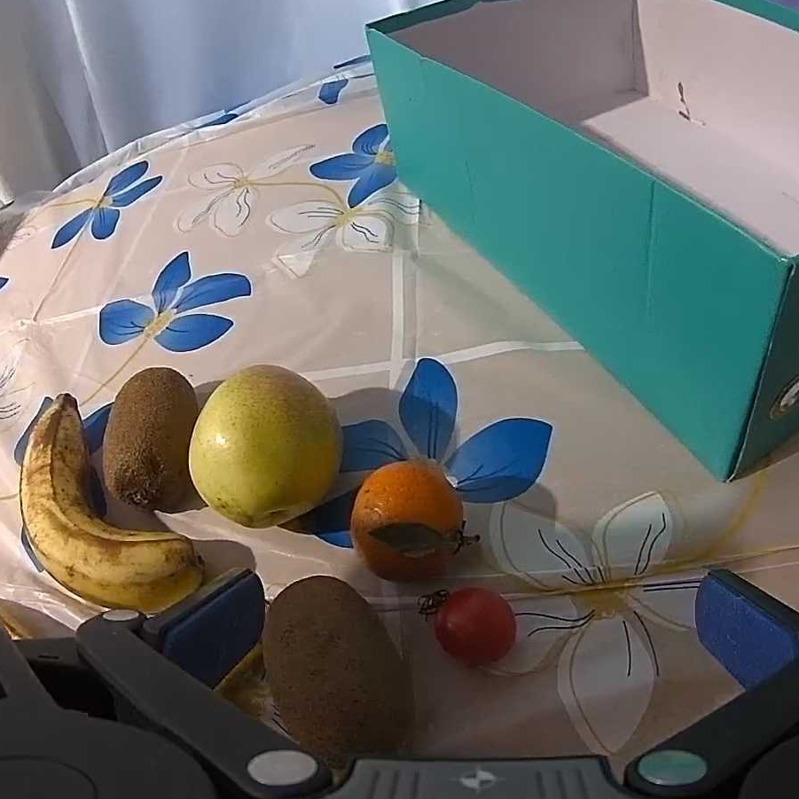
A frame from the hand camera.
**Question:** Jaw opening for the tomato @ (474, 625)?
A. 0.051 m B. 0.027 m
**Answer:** B

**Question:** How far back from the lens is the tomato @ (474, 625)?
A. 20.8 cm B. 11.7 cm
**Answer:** A

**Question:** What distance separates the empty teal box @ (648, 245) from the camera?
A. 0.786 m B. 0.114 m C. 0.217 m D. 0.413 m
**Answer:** C

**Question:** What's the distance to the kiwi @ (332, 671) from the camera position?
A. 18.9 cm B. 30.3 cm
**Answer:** A

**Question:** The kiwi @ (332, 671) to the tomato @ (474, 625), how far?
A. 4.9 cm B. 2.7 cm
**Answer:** A

